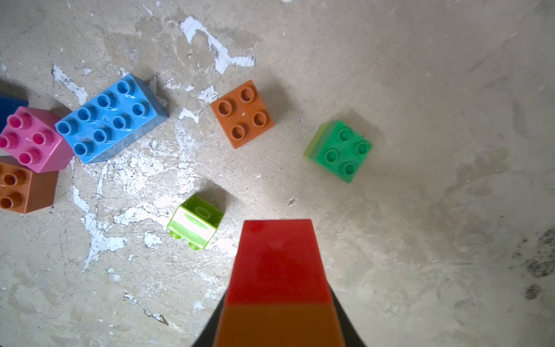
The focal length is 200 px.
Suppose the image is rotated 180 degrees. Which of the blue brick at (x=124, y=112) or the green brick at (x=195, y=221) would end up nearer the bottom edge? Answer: the blue brick
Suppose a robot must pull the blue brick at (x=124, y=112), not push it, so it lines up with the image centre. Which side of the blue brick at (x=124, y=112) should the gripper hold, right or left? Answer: right
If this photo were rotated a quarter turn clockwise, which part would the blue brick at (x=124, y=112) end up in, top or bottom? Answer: top
